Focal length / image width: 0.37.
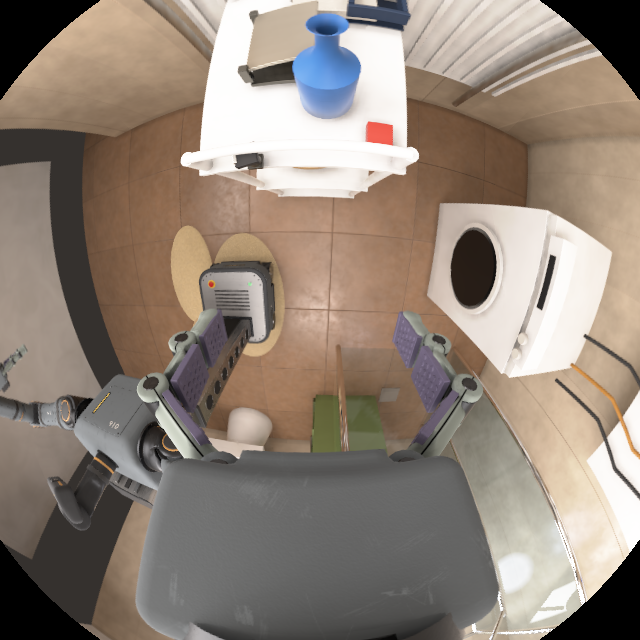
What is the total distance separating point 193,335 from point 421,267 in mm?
1502

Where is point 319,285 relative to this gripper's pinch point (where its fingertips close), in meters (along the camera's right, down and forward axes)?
(0.003, -0.219, 1.316)

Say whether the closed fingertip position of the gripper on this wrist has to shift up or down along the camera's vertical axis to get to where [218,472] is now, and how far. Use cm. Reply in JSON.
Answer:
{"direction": "down", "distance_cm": 3.1}

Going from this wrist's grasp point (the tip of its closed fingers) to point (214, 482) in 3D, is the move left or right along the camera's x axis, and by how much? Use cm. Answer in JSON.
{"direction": "left", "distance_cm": 1.7}

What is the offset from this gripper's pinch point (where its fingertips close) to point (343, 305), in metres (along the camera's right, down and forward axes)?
(0.158, -0.097, 1.373)

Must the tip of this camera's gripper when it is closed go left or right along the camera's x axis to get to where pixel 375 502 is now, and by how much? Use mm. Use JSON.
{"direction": "right", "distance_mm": 17}

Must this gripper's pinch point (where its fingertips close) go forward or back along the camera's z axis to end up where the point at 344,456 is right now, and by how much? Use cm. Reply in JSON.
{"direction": "back", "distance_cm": 8.9}

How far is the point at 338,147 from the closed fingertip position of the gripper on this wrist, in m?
0.306

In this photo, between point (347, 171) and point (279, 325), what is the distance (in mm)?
1095

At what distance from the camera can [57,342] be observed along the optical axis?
1411 mm

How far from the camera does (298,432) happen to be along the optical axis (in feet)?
6.923

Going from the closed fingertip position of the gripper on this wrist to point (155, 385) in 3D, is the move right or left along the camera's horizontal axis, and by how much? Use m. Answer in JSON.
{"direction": "left", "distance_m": 0.060}

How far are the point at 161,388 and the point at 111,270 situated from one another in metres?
2.212

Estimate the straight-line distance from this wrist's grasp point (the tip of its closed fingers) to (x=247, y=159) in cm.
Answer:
33.0

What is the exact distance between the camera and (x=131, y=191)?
3.720ft

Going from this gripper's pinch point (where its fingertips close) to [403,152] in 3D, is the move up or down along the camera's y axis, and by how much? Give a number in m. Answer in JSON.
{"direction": "up", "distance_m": 0.265}

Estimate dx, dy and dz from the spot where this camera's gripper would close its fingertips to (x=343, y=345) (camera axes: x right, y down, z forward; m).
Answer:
(0.173, 0.178, 1.507)

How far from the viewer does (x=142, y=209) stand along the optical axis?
120.5cm

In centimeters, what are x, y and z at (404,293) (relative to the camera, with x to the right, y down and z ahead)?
(55.6, -17.4, 146.3)

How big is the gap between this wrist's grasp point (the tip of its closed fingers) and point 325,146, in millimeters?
305
